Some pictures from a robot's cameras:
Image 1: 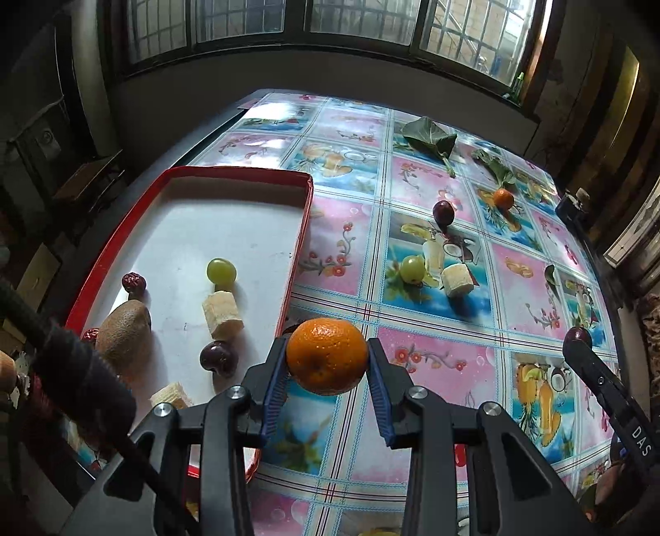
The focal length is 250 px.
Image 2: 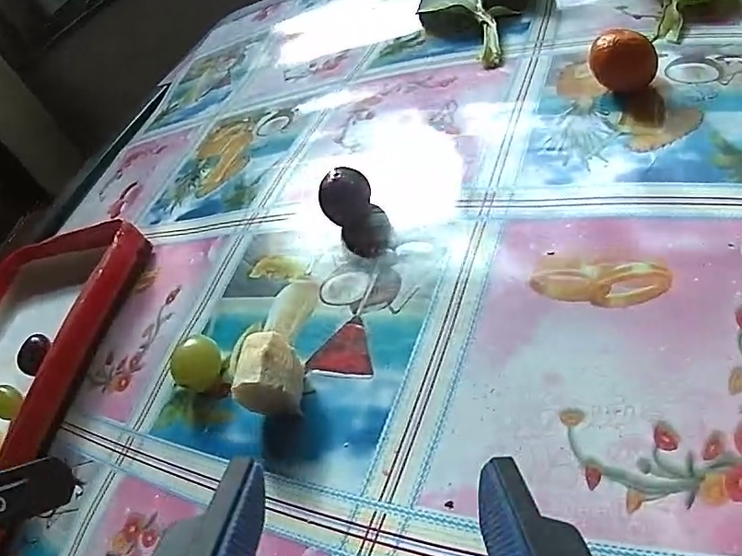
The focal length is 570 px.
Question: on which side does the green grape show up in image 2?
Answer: left

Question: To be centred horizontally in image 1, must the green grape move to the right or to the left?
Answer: right

